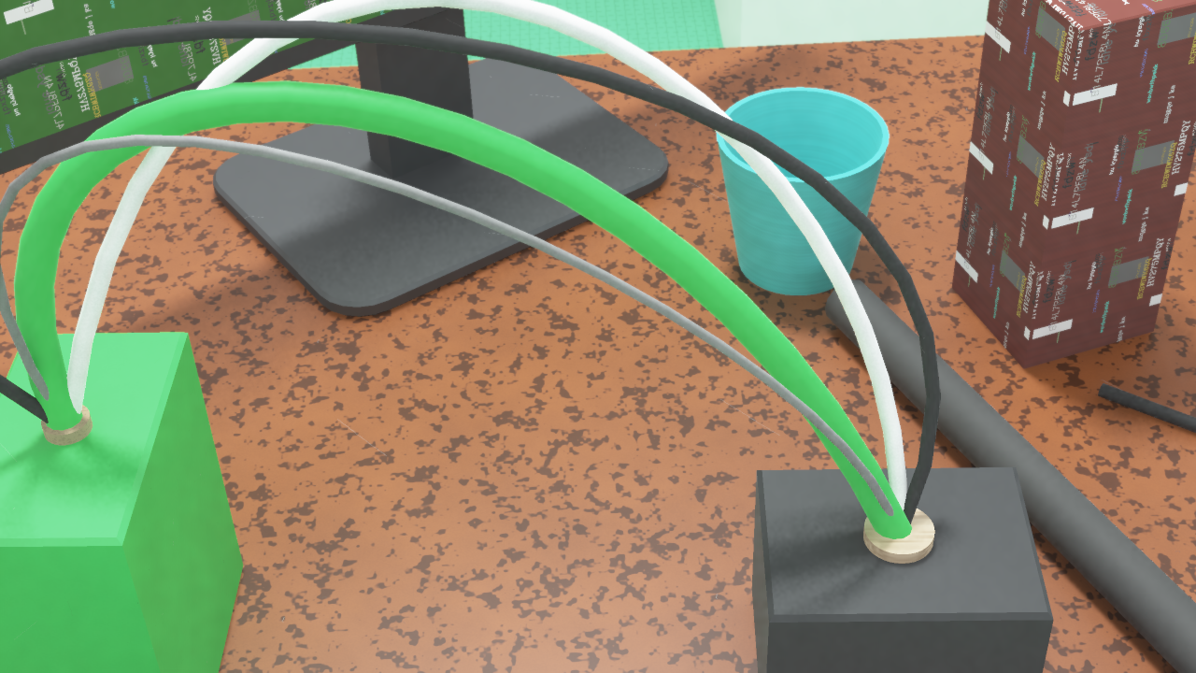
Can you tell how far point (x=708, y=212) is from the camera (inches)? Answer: Depth: 37.1 in.
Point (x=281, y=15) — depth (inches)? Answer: About 33.4 in.
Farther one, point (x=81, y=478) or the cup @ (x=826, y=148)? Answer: The cup @ (x=826, y=148) is deeper.
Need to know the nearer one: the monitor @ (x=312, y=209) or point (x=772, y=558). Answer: point (x=772, y=558)
